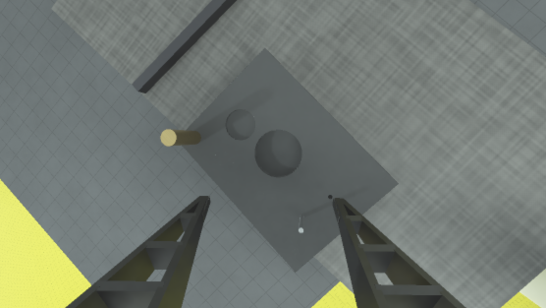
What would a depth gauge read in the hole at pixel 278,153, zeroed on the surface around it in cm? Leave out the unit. 1
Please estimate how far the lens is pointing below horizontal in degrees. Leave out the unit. 81
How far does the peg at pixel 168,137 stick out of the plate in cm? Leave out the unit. 4
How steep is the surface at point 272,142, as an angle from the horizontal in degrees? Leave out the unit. 0
